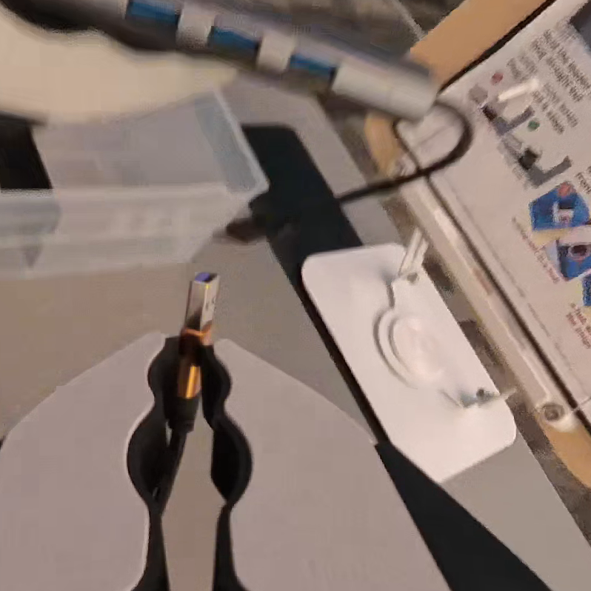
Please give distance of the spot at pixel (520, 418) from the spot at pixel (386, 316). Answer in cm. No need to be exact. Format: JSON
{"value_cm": 146}
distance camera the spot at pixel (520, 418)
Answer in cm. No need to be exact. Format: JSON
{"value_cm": 186}
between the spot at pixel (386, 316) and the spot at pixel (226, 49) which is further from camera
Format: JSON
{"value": "spot at pixel (386, 316)"}
